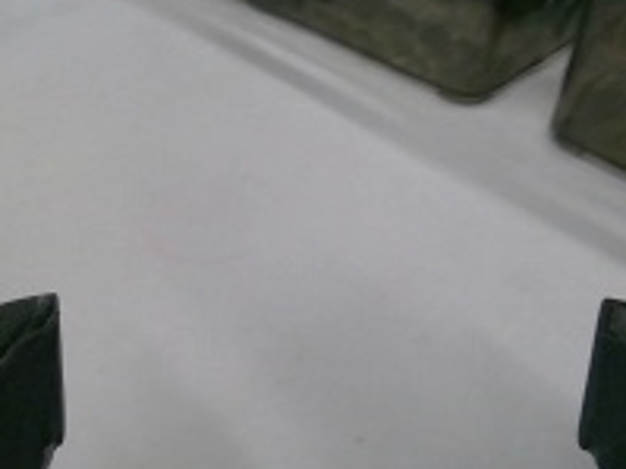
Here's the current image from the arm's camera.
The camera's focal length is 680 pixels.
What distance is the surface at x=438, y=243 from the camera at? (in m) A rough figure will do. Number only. 0.19
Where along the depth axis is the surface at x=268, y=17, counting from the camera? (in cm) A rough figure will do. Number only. 28
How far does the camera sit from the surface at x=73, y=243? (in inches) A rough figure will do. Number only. 7
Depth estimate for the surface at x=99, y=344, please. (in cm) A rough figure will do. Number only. 16
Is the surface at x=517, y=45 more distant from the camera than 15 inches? No
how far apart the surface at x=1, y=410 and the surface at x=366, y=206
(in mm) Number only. 138
